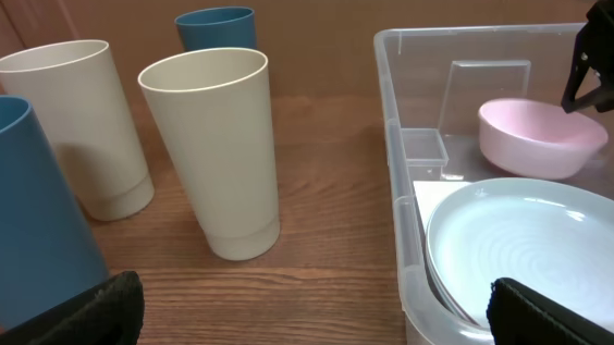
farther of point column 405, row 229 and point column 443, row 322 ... Point column 405, row 229
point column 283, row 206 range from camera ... 37.6 cm
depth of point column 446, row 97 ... 43.2 cm
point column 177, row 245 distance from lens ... 34.2 cm
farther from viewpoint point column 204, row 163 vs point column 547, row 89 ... Point column 547, row 89
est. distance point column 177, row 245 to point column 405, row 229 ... 24.9 cm
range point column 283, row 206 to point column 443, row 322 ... 26.4 cm
